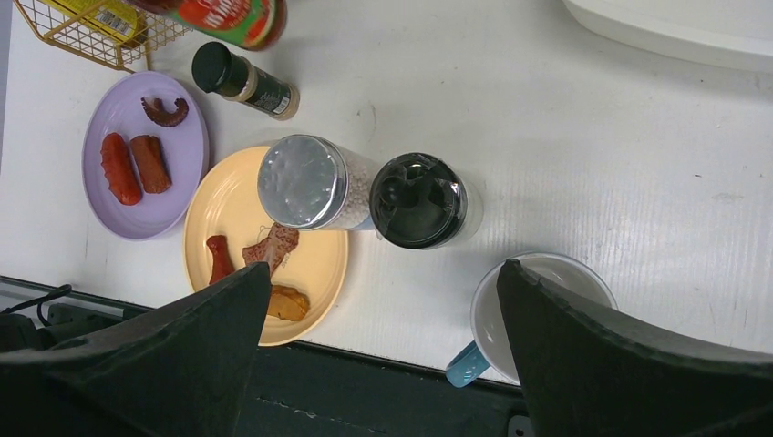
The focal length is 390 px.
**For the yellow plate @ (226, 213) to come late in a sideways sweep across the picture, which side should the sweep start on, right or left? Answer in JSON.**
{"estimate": "right"}

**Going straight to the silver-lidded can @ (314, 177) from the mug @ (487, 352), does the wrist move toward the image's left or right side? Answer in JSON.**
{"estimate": "left"}

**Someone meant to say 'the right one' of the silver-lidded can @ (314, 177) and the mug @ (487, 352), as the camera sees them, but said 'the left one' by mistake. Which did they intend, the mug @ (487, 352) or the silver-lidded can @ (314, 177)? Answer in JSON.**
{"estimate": "the mug"}

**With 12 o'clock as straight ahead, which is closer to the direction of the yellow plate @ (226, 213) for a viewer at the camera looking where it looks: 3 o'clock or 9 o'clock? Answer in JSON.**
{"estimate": "9 o'clock"}

